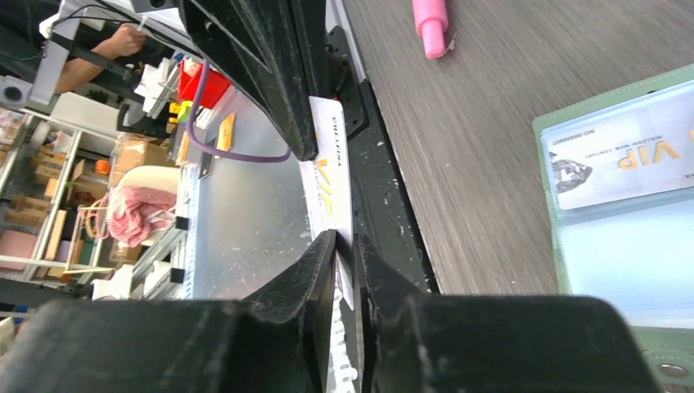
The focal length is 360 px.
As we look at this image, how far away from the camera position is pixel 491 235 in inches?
10.66

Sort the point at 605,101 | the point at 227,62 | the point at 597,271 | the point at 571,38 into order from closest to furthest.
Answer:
the point at 227,62 < the point at 597,271 < the point at 605,101 < the point at 571,38

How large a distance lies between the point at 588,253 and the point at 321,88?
191 millimetres

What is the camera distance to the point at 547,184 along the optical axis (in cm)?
24.7

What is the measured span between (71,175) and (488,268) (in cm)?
484.9

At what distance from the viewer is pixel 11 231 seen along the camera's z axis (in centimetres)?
357.7

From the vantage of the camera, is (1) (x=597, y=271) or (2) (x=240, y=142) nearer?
(1) (x=597, y=271)

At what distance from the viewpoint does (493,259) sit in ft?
0.867

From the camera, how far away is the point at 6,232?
3550 mm

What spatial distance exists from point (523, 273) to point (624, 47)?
16.9 cm

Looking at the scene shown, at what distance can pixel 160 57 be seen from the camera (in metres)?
1.321

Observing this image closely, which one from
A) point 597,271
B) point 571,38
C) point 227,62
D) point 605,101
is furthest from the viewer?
point 571,38

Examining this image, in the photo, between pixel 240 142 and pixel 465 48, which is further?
pixel 240 142

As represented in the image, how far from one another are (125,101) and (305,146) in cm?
206.0

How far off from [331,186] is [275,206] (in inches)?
14.93

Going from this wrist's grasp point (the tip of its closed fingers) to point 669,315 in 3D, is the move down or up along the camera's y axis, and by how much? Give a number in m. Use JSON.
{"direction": "down", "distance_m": 0.044}

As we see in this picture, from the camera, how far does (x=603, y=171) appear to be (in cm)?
21.9

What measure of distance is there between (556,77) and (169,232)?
74.6cm

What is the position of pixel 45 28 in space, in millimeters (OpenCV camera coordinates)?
(-527, -294, 609)

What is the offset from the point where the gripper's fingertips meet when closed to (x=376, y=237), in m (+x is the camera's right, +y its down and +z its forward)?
(0.030, 0.023, 0.206)

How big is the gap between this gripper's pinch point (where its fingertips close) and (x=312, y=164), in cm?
3.4

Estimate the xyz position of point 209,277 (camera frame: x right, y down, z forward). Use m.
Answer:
(-0.241, 0.138, 0.608)

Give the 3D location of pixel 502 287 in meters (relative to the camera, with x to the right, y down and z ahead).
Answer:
(0.110, 0.065, 0.254)

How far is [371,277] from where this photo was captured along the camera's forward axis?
3.60 inches

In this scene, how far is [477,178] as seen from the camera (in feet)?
0.958

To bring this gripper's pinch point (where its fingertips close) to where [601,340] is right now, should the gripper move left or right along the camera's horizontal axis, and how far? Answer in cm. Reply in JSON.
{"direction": "right", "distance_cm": 2.5}

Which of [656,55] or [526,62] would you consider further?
[526,62]
